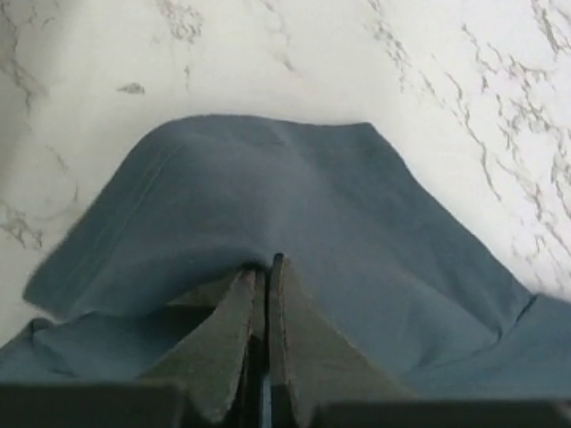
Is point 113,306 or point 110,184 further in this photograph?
point 110,184

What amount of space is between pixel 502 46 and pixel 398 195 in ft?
0.38

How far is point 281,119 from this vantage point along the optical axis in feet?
0.97

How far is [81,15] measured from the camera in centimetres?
28.8

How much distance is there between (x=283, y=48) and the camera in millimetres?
305

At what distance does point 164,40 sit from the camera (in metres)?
0.29

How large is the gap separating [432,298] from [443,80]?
0.12 m

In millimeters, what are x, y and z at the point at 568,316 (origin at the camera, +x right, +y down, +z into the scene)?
(131, 47, 290)

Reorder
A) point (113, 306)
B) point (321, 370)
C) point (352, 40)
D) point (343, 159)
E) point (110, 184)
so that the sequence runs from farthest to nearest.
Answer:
point (352, 40), point (343, 159), point (110, 184), point (113, 306), point (321, 370)

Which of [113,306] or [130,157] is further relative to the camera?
[130,157]

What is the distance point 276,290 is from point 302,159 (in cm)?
16.3

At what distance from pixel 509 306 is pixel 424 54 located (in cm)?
13.4

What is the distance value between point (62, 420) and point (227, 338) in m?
0.06

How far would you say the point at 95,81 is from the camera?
11.04 inches

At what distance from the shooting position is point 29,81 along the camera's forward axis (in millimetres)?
274

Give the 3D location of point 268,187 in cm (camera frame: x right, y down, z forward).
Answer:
(-0.7, -1.1, 25.3)

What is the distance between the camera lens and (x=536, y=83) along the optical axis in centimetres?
33.2

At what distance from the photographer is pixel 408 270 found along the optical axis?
277mm

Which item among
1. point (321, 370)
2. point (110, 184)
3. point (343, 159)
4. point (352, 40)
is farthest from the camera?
point (352, 40)

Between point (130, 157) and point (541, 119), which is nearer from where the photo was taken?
point (130, 157)

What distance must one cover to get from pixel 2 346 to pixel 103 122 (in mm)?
103

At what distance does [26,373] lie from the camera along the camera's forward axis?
0.23m

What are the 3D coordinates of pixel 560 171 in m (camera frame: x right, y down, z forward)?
(0.141, -0.022, 0.320)
